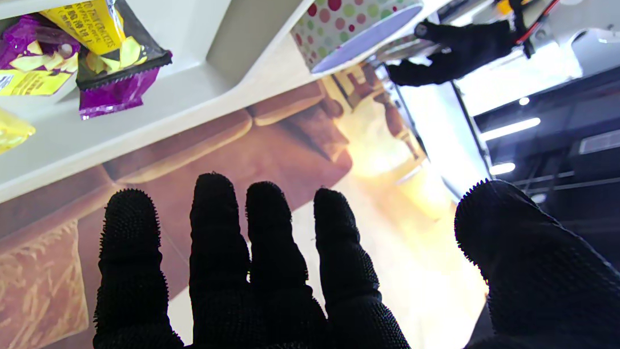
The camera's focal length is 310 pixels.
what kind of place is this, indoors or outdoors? It's indoors, in a brightly lit room with strip lights on a dark ceiling.
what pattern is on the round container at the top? Multicolored polka dots
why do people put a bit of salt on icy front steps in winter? Salt lowers the freezing point of water, so the ice melts and the steps are less slippery.
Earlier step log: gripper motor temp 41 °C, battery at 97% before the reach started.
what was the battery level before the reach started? 97%
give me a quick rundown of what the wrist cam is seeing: A black textured robot hand fills the lower part of the view, with its fingers pointing up. Beyond it are snack packets on a white surface, a patterned round container and a second black hand near the top right. The background shows a brownish sofa scene and bright ceiling lights.
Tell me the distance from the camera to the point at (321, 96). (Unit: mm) 1070
